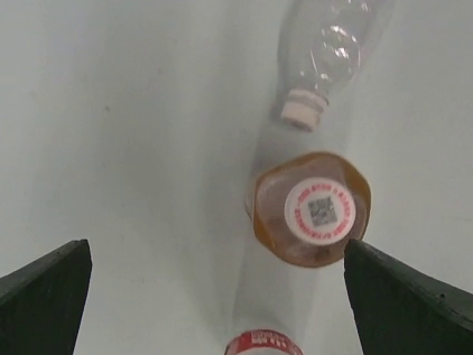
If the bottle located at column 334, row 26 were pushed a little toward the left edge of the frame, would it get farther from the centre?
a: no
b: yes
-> a
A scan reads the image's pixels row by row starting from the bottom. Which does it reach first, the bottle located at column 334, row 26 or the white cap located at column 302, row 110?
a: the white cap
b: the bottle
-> a
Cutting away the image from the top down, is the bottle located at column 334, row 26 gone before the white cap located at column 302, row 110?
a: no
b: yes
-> b
